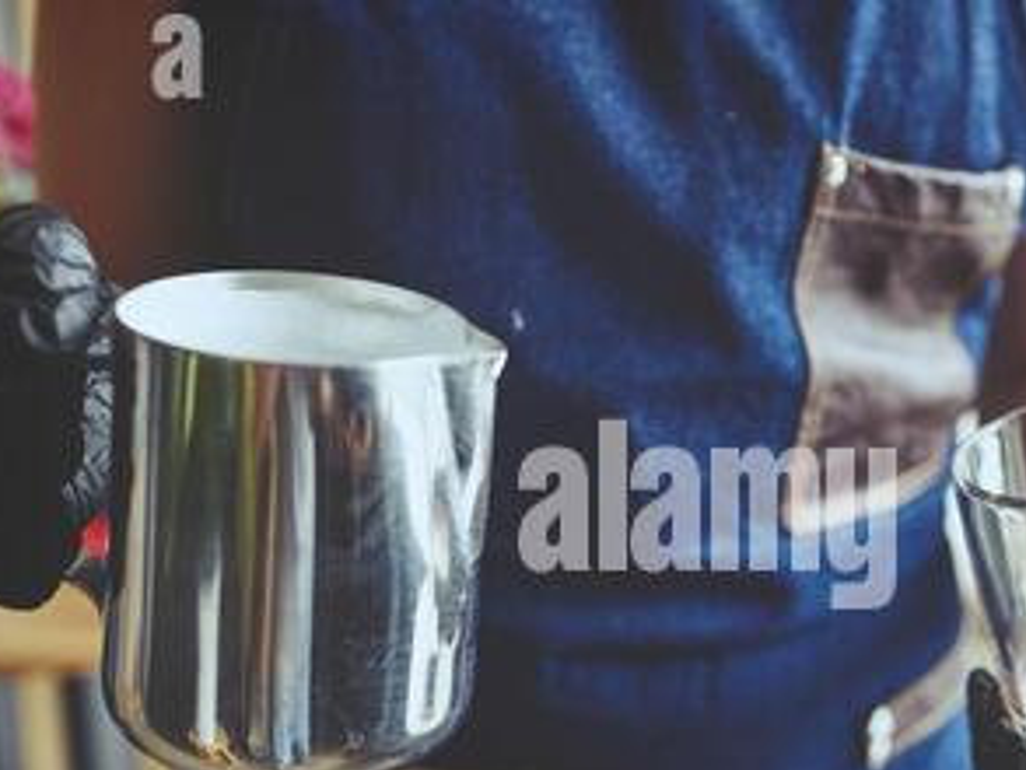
Which one's nearer, the apron pocket near <891, 323> or the stainless steel milk pitcher? stainless steel milk pitcher
how long is the apron pocket near <891, 323>
Answer in centimeters. 11
